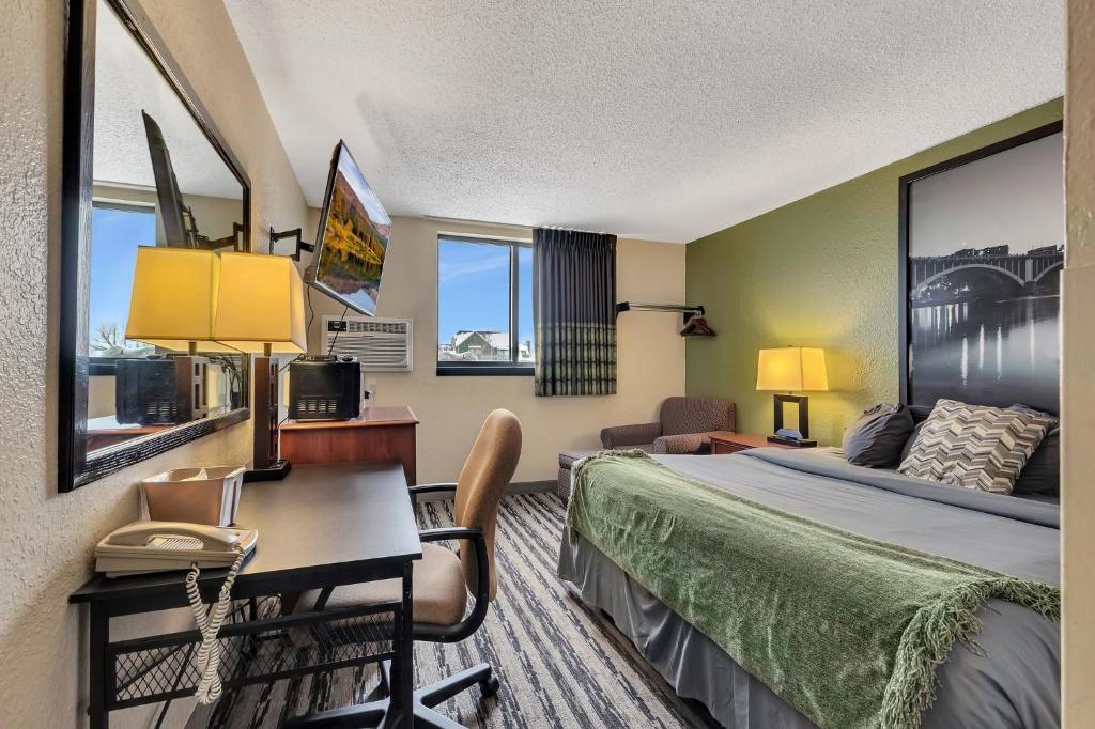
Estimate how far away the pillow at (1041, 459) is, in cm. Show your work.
Edges: (1032, 407), (1035, 497)
True size ≈ 37.7 cm
Size in pixels = √((1035 − 1032)² + (497 − 407)²) = 90 px
Focal length ≈ 520 px
Distance = focal length × true size ÷ size in pixels = 520 × 37.7 ÷ 90 = 217.8 cm
